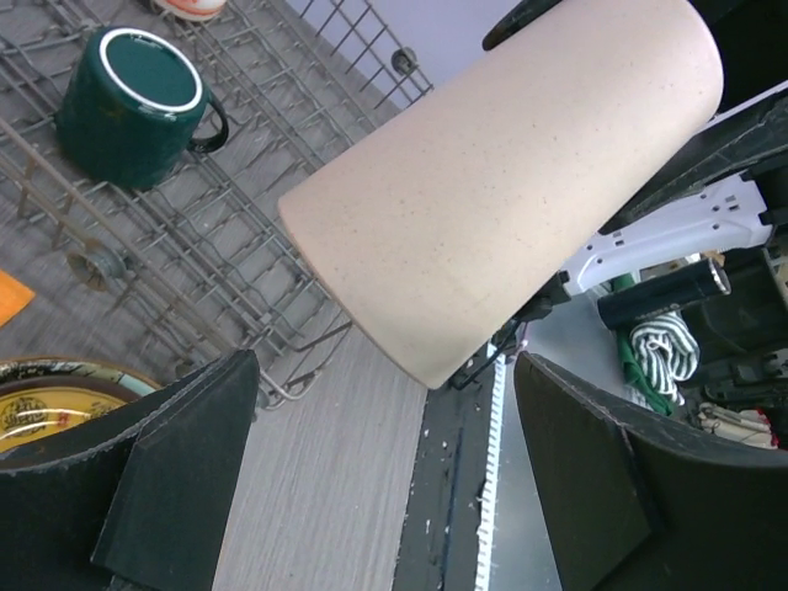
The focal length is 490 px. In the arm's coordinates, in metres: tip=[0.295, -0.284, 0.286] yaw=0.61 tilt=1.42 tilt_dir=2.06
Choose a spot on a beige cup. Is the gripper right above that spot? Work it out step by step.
Beige cup: at (447, 216)
Going straight down, the gripper lands at: (384, 357)
Offset right in the picture ≈ -0.016 m (measured in the arm's xy plane; from this camera angle, the point appears right of the landing spot)
Offset up in the picture ≈ 0.019 m
Picture right, in the arm's axes = (cos(yaw), sin(yaw)) = (cos(0.61), sin(0.61)) = (0.820, 0.573)
Picture up, in the arm's axes = (-sin(yaw), cos(yaw)) = (-0.573, 0.820)
Move = offset right * picture right + offset up * picture up = -0.016 * (0.820, 0.573) + 0.019 * (-0.573, 0.820) = (-0.024, 0.006) m
Goal = tip + move = (0.295, -0.284) + (-0.024, 0.006) = (0.271, -0.278) m
Length of the move = sqrt((-0.024)^2 + 0.006^2) = 0.025 m
Lined up (within 0.02 m)? 0.025 >= 0.02, so no
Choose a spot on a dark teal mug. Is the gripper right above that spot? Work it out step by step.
Dark teal mug: at (132, 110)
Going straight down, the gripper lands at: (384, 357)
Offset right in the picture ≈ -0.081 m
Offset up in the picture ≈ 0.211 m
Picture right, in the arm's axes = (cos(yaw), sin(yaw)) = (cos(0.61), sin(0.61)) = (0.820, 0.573)
Picture up, in the arm's axes = (-sin(yaw), cos(yaw)) = (-0.573, 0.820)
Move = offset right * picture right + offset up * picture up = -0.081 * (0.820, 0.573) + 0.211 * (-0.573, 0.820) = (-0.187, 0.127) m
Goal = tip + move = (0.295, -0.284) + (-0.187, 0.127) = (0.108, -0.157) m
Length of the move = sqrt((-0.187)^2 + 0.127^2) = 0.226 m
Lined up (within 0.02 m)? 0.226 >= 0.02, so no
